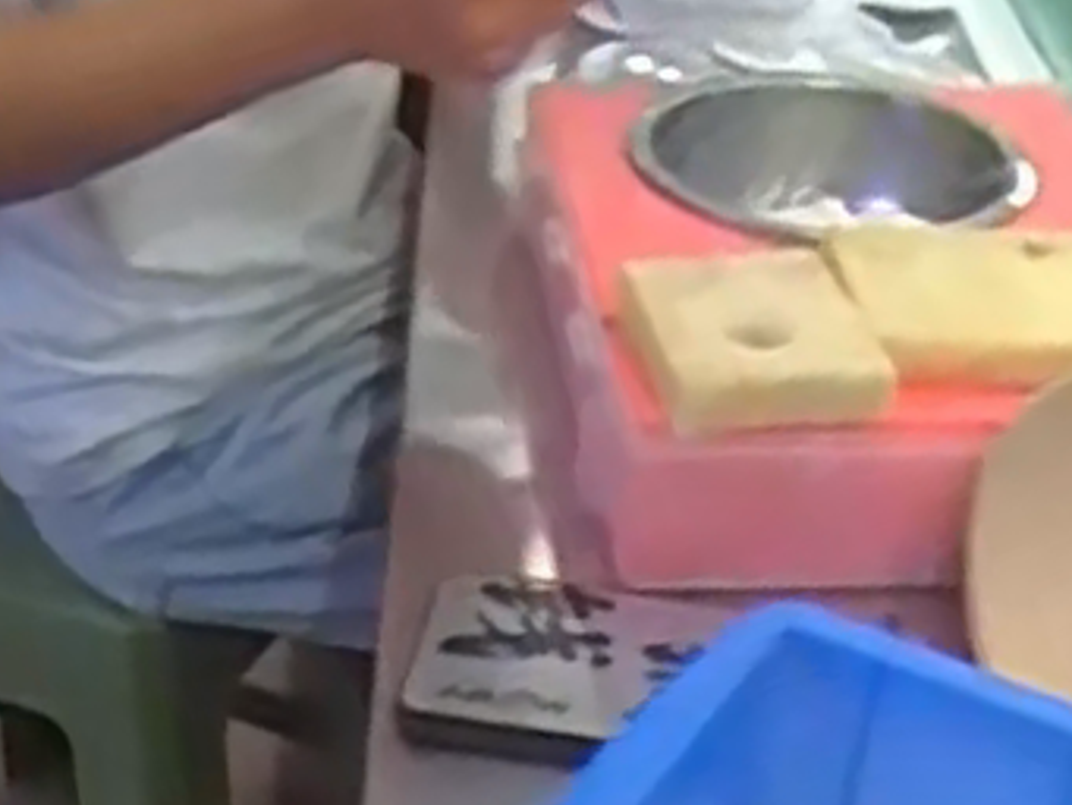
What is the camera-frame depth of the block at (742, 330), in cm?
65.3
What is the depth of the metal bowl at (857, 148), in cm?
82.0
